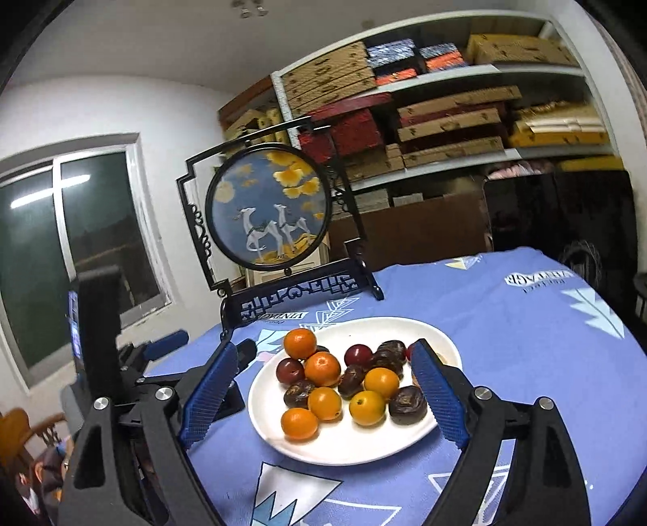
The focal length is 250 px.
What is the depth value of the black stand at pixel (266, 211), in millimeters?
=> 559 mm.
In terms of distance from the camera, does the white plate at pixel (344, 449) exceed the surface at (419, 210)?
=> Nope.
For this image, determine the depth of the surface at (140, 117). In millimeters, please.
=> 1021 mm.
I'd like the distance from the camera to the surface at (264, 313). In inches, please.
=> 24.1 in.
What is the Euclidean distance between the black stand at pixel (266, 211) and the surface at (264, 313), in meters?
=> 0.253 m.
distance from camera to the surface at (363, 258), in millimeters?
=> 590 mm.
